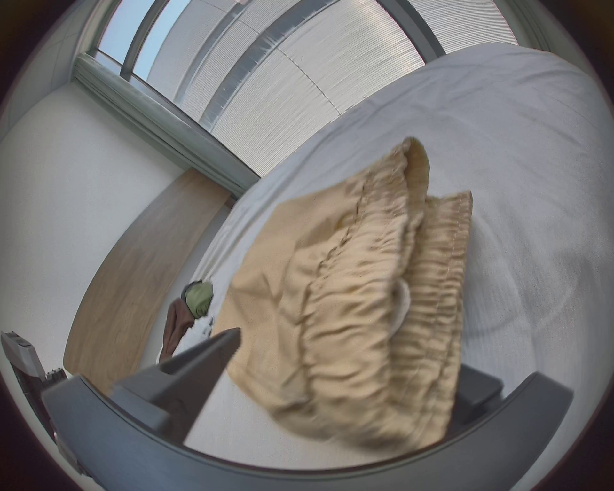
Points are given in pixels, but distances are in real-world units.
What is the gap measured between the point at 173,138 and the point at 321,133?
103.4 cm

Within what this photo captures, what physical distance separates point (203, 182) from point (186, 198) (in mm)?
210

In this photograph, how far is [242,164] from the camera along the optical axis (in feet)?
3.54

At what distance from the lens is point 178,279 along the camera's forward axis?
0.77 meters

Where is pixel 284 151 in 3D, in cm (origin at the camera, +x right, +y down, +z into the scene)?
(-14.9, -63.3, 102.0)

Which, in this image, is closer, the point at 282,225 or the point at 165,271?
the point at 282,225

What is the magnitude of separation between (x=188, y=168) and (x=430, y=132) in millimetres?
1453

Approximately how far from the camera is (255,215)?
0.49 m

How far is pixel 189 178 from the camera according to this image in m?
1.00

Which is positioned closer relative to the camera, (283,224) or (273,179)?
(283,224)

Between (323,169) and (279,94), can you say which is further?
(279,94)

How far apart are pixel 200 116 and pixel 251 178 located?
2.073 feet

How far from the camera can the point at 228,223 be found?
892mm

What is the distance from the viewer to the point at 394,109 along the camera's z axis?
283mm

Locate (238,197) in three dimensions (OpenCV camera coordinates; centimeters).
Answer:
(-53.8, -38.0, 123.2)

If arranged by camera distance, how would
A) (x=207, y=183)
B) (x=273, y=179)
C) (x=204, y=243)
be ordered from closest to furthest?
(x=273, y=179)
(x=204, y=243)
(x=207, y=183)

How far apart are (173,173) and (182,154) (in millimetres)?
164

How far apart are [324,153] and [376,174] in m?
0.34

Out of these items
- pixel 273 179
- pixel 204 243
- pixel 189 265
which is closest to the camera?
pixel 273 179

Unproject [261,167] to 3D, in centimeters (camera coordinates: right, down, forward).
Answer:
(-32.6, -57.5, 112.3)

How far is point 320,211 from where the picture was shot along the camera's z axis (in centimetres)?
17.5

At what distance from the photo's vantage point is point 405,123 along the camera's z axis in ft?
0.71

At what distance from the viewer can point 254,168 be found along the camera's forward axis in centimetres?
114.0
